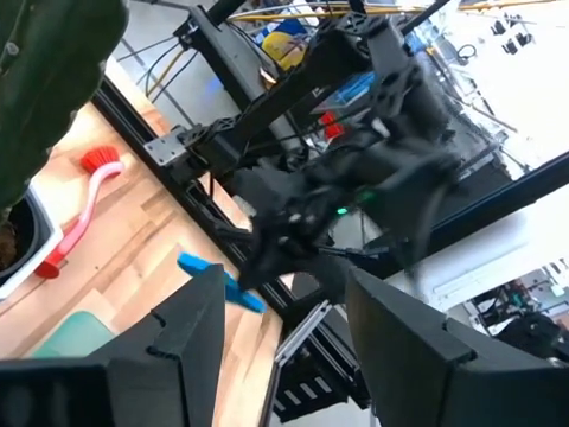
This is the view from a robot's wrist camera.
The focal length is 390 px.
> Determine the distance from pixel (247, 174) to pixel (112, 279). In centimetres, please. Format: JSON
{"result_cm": 24.5}
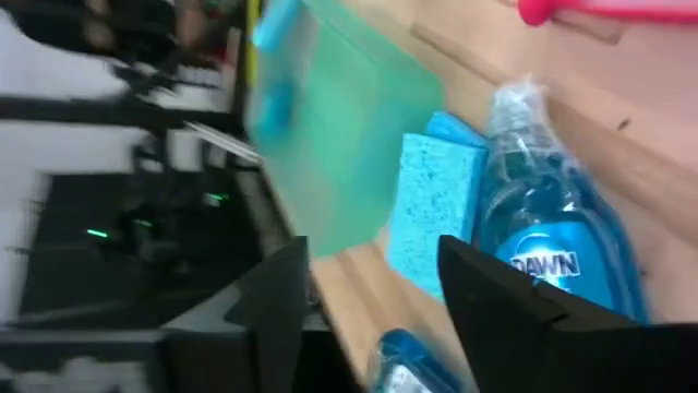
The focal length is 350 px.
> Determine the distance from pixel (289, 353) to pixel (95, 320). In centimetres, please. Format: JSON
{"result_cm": 284.0}
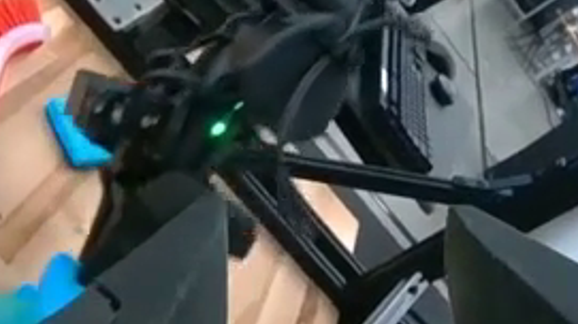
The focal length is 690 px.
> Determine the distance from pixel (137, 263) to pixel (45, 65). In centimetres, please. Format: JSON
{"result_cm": 57.9}
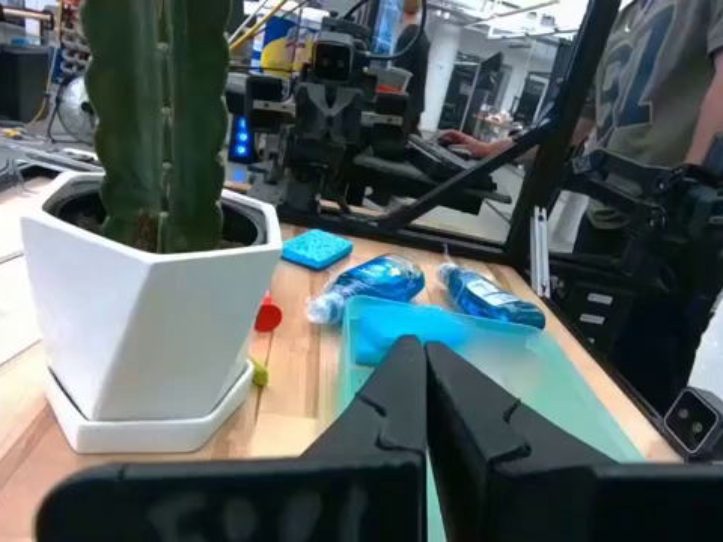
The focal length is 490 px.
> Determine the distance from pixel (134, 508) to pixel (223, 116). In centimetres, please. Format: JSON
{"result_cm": 25.5}
